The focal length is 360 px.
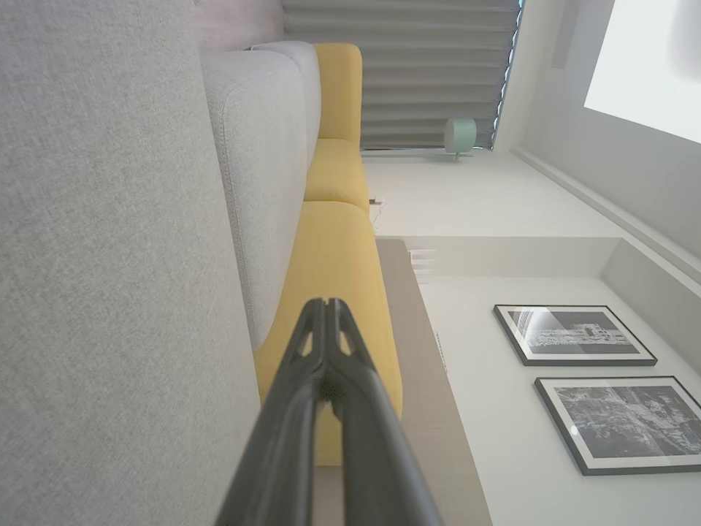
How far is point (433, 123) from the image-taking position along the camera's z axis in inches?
146.06

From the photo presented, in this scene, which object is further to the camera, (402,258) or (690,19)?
(690,19)

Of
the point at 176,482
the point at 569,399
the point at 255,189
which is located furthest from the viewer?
the point at 569,399

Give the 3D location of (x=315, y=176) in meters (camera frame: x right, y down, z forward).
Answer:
(-0.191, -0.471, 1.956)

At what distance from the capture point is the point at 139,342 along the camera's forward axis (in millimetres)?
210

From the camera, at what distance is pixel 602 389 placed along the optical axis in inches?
59.40

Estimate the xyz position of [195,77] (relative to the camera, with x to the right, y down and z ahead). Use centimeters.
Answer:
(-14.6, -17.6, 33.1)

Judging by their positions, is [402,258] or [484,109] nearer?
[402,258]

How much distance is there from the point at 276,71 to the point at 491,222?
177.0cm

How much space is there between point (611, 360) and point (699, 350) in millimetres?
442

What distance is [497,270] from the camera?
2262 mm

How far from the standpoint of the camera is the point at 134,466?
0.666ft

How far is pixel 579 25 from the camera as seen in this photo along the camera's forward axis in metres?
2.984

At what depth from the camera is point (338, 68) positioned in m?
2.662

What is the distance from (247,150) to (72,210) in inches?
18.37

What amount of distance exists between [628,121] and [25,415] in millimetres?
3235

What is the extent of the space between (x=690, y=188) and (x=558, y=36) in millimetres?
1975

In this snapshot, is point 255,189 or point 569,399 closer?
point 255,189

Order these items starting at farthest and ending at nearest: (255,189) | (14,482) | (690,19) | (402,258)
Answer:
(690,19), (402,258), (255,189), (14,482)

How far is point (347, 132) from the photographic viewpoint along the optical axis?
9.146ft

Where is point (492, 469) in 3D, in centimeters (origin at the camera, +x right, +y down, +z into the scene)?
(48.5, 70.6, 121.0)

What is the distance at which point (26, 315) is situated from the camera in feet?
0.438

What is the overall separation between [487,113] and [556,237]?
6.713 ft
